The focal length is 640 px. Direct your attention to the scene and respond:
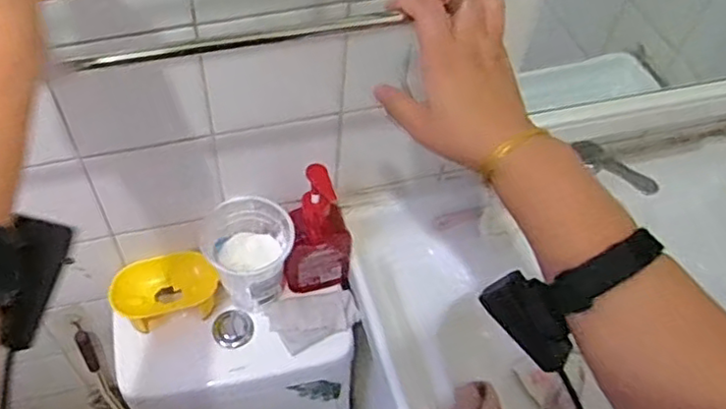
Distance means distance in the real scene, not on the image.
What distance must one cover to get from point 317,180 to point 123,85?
0.832 ft

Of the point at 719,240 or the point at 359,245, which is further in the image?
the point at 719,240

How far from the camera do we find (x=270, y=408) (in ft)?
3.608

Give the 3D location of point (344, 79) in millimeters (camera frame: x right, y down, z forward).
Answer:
(-26, -143, 743)

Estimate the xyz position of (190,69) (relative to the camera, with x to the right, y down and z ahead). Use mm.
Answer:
(-185, -142, 659)

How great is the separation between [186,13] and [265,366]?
50.7 cm

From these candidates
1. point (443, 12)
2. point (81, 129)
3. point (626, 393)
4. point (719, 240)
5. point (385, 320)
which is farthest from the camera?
point (719, 240)

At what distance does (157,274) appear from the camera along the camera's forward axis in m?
0.893

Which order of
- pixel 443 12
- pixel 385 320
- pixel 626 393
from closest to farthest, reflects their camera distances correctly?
pixel 626 393
pixel 443 12
pixel 385 320

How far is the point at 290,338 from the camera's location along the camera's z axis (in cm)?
89.5

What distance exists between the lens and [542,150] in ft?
1.506

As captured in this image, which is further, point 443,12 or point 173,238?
point 173,238

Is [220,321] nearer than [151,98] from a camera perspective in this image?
No

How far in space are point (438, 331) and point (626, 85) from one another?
598 mm

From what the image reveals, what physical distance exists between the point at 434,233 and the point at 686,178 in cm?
37.9

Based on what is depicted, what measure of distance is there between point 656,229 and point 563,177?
71.2cm

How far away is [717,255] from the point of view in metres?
1.034

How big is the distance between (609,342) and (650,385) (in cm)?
3.4

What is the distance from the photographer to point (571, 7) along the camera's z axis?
1.373m

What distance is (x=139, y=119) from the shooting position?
2.269 ft

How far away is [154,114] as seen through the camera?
2.271 ft

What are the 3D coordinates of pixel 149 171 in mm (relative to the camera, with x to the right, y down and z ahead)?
(-264, -40, 754)

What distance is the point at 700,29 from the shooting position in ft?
3.661
